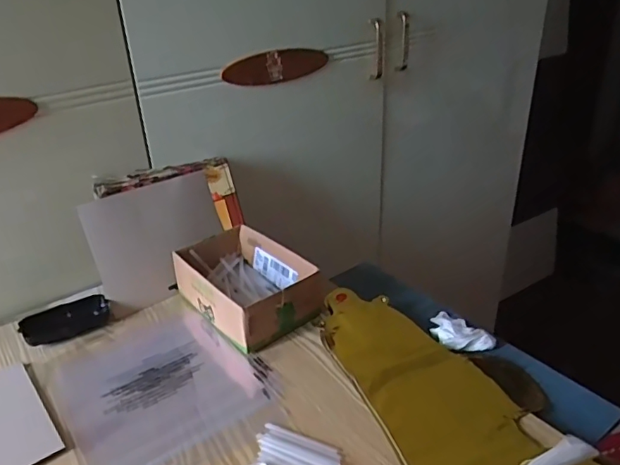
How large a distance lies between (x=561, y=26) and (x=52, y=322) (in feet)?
7.338

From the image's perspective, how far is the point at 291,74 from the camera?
87.3 cm

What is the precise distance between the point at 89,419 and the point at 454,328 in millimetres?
447

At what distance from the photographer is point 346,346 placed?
2.109 ft

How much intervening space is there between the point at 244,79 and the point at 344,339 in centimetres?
44.5

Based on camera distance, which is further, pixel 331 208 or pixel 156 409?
pixel 331 208

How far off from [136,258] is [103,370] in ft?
0.582

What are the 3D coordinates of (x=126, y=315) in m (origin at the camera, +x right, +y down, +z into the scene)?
(-0.262, 0.118, 0.722)

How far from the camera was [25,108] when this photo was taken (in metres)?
0.642

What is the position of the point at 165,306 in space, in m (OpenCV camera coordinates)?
(-0.210, 0.107, 0.739)

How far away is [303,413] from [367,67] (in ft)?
2.077

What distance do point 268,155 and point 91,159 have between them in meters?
0.334

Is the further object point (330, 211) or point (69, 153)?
point (330, 211)

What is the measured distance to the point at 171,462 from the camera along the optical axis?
0.499 meters

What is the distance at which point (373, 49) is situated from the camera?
35.79 inches

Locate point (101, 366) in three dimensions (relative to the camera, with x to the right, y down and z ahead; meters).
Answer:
(-0.259, 0.165, 0.626)

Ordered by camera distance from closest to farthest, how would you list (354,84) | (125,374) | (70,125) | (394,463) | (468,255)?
(394,463)
(125,374)
(70,125)
(354,84)
(468,255)

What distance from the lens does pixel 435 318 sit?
2.364 feet

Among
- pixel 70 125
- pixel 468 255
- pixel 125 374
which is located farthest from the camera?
pixel 468 255

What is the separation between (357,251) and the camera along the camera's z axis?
1.056 meters

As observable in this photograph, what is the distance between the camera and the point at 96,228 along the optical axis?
0.706 m

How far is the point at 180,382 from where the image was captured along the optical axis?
0.596m

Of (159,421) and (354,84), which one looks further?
(354,84)
